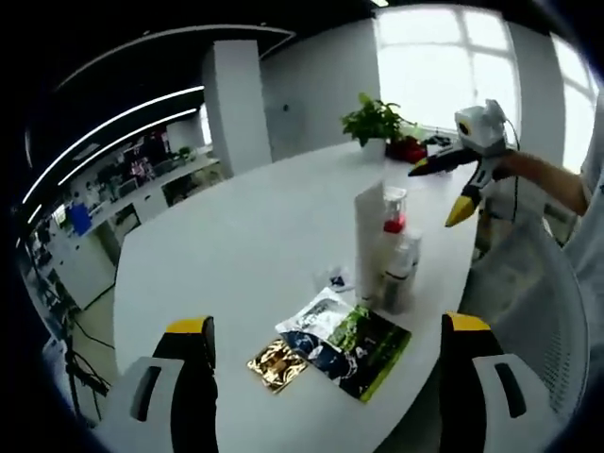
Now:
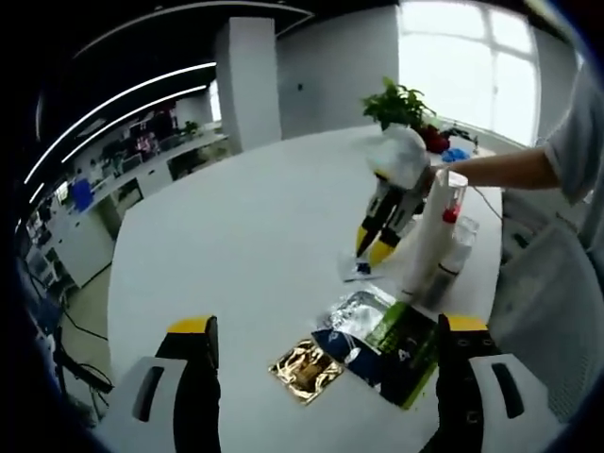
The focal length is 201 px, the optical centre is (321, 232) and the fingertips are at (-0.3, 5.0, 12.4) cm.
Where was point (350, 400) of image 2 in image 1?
[314, 392]
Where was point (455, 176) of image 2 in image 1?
[393, 190]
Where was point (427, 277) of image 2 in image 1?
[379, 283]
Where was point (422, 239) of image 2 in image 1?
[364, 249]
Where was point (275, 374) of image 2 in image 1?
[251, 368]
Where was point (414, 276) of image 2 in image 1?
[366, 282]
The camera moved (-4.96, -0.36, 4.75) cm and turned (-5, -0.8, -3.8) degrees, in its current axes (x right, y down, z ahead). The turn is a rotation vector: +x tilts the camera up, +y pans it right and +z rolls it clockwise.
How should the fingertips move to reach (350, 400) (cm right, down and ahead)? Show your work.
Match in image 1: (314, 392)
Lens distortion: too large to triangulate
Depth by eye ≈ 15.5 cm
Right of the camera ≈ 3.1 cm
Down from the camera ≈ 17.7 cm
Offset = (right, down, depth) − fingertips = (3.1, 17.7, 15.5) − (-0.3, 5.0, 12.4) = (3.4, 12.7, 3.1) cm
Would the fingertips close on that exact spot? no
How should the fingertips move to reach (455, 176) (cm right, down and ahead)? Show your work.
Match in image 1: (393, 190)
Lens distortion: too large to triangulate
Depth by eye ≈ 18.4 cm
Right of the camera ≈ 15.2 cm
Down from the camera ≈ -6.4 cm
Offset = (right, down, depth) − fingertips = (15.2, -6.4, 18.4) − (-0.3, 5.0, 12.4) = (15.5, -11.4, 6.0) cm
Would the fingertips close on that exact spot? no
